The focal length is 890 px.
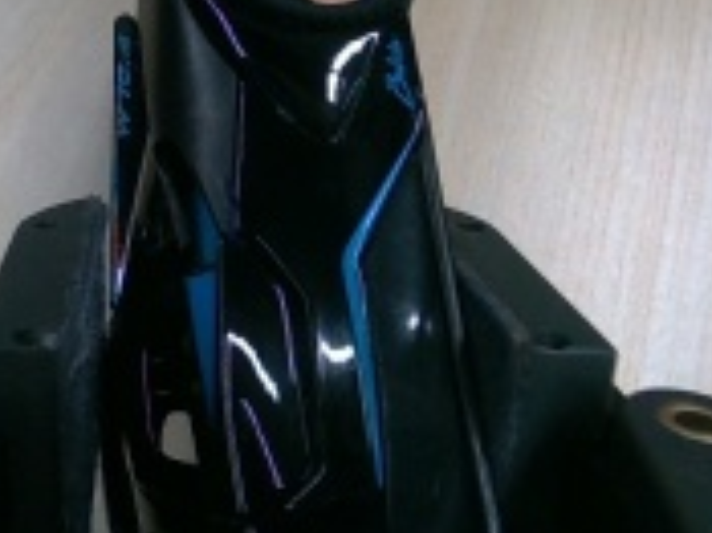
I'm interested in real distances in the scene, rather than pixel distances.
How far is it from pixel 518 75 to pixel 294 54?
0.098m

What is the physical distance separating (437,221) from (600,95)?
0.098 metres

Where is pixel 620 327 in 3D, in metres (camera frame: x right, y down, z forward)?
(0.041, 0.009, 0.153)

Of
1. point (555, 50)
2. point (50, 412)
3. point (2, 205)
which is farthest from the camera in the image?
point (555, 50)

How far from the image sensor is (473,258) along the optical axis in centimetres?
9.1

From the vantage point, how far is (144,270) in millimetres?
83

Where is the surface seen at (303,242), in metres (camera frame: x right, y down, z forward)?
(-0.005, -0.002, 0.078)

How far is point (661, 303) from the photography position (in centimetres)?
15.6

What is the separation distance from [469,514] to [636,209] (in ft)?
0.323

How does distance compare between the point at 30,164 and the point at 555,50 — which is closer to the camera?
the point at 30,164

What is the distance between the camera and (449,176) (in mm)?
160

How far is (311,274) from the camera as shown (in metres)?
0.077

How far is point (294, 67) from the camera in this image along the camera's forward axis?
79 millimetres

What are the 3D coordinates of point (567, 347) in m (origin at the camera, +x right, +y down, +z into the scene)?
(0.017, 0.007, 0.078)

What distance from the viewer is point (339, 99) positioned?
3.14 inches

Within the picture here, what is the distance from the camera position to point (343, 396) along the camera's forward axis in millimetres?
76

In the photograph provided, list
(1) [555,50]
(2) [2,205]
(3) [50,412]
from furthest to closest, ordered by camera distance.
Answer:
1. (1) [555,50]
2. (2) [2,205]
3. (3) [50,412]

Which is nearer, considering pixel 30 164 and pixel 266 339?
pixel 266 339

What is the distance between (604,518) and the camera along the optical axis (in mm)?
77

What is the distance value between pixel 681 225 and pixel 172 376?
0.109 metres

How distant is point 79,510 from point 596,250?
0.105m
